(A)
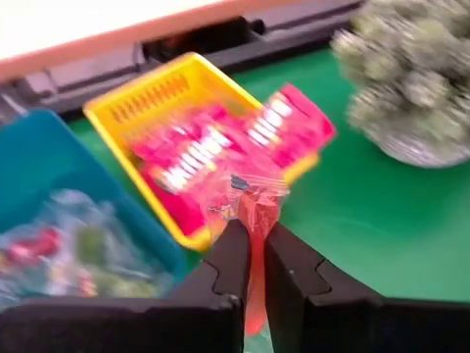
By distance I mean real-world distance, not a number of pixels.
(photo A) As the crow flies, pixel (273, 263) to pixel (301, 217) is 7.5 inches.
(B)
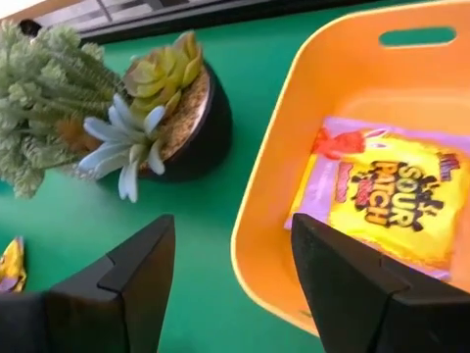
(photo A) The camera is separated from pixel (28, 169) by 10.2 inches.
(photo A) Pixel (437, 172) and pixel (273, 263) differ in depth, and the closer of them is pixel (273, 263).
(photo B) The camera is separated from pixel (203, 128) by 8.0 inches.
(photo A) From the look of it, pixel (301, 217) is 10.4 inches from the camera.
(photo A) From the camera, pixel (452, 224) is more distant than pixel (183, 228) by 1.6 inches.
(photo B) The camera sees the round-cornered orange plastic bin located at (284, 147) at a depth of 7.3 inches.
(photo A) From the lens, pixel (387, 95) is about 8.6 inches away.
